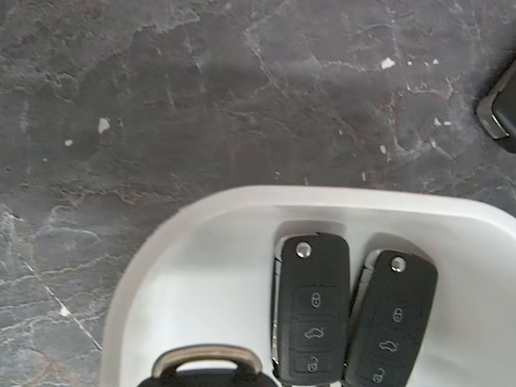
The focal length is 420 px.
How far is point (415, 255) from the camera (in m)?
0.188
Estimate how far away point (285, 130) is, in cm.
19.4
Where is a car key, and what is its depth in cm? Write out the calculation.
Location: (398, 282)
Edge pixels: (352, 321), (423, 338)
Size in pixels = √((423 − 352)² + (338 − 321)²) = 73 px
True size ≈ 3.4 cm
Distance = focal length × true size ÷ size in pixels = 420 × 3.4 ÷ 73 = 19.6 cm
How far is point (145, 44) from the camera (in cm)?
18.2
